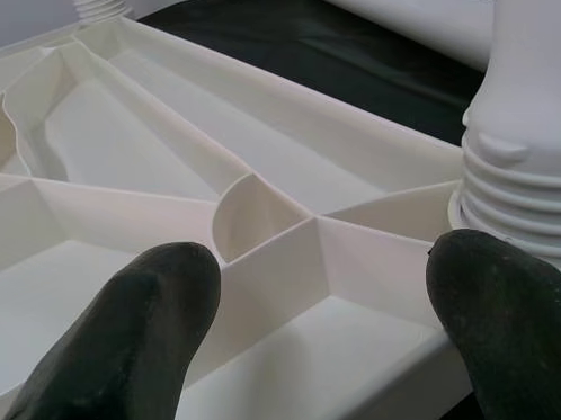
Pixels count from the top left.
range to the surface at (x=491, y=197) (centimeters): 10
closer one (the surface at (x=302, y=343), the surface at (x=189, y=289)): surface at (x=189, y=289)
the surface at (x=260, y=341) depth value (centimeters): 14
